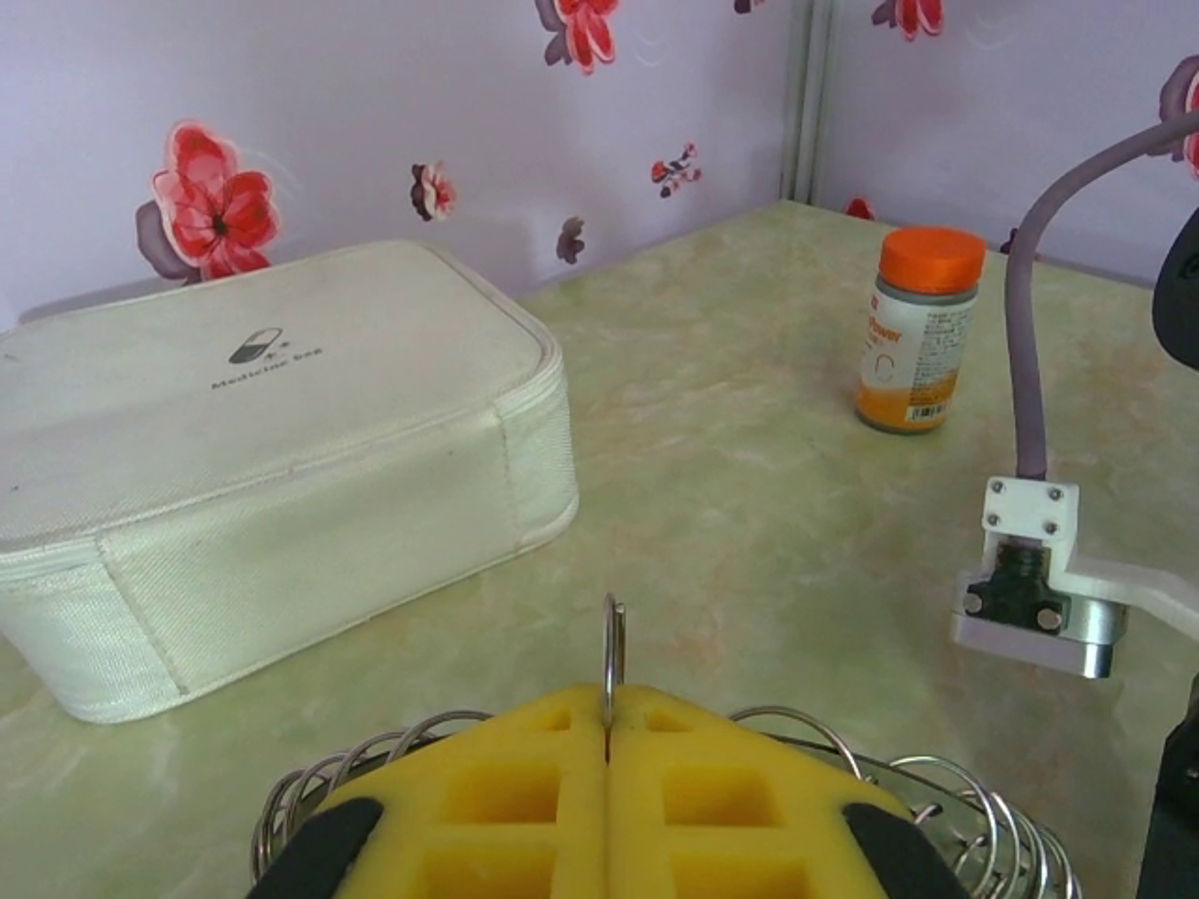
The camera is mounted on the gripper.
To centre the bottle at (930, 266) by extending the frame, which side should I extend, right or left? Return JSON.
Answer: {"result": "right"}
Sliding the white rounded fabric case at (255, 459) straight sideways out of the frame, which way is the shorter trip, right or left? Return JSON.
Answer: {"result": "left"}
